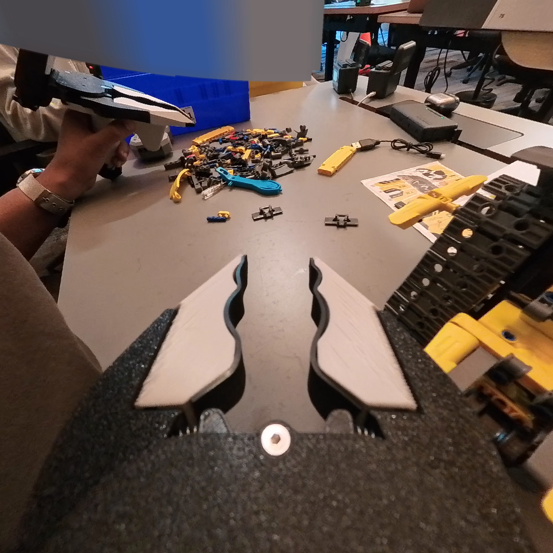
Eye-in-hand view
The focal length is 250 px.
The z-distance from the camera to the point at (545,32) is 22.1 cm.
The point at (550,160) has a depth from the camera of 10.1 cm.
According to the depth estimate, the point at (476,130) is 43.0 cm from the camera.
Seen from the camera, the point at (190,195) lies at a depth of 36.0 cm.
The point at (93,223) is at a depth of 33.3 cm.
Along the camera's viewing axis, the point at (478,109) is 49.0 cm out.
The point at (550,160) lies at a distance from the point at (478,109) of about 56.1 cm.
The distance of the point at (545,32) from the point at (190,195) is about 40.2 cm.
